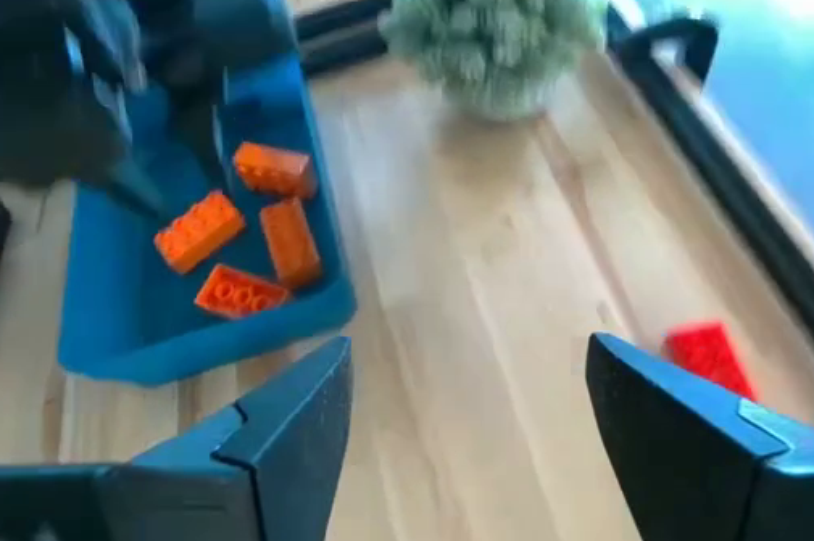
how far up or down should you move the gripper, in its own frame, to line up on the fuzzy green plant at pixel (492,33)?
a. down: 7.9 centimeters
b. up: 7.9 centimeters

b.

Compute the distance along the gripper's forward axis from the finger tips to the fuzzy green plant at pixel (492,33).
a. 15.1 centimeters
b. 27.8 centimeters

b.

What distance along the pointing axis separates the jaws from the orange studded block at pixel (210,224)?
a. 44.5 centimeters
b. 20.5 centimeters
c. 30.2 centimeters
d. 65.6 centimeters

c.

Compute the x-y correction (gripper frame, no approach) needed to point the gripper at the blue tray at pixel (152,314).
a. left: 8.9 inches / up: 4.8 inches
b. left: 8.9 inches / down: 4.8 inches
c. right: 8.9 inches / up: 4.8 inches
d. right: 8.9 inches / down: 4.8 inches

b.

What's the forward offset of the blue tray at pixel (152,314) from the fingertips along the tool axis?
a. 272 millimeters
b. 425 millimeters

a.

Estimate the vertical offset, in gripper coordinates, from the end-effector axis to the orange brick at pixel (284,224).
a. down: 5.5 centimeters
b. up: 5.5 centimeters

a.

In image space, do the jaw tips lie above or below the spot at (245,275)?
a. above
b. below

b.

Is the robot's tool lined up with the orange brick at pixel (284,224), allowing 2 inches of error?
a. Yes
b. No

b.

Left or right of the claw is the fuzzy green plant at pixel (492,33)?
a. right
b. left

a.

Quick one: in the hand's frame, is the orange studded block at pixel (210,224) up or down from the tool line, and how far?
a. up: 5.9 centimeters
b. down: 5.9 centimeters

b.

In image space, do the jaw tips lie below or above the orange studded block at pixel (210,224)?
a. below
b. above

a.

